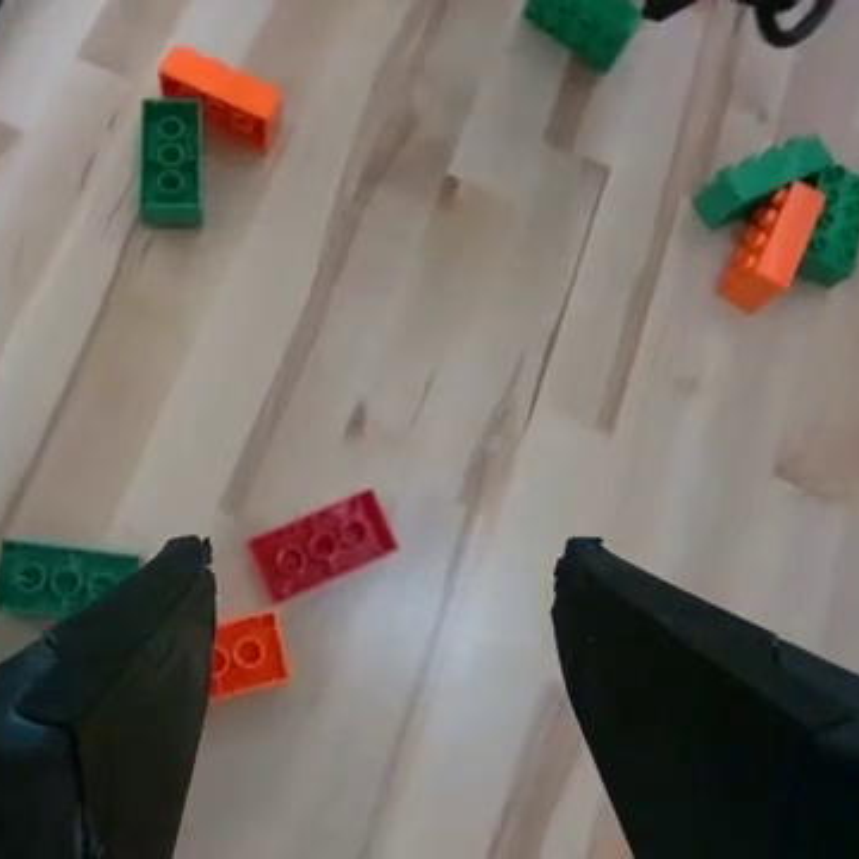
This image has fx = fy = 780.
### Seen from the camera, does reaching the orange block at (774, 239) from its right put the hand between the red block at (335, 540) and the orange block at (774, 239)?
no

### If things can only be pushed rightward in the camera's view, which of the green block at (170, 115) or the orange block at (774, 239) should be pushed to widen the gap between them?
the orange block

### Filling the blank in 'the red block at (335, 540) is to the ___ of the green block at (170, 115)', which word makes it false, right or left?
left

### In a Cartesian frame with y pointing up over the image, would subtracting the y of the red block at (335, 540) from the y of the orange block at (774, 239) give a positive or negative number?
positive

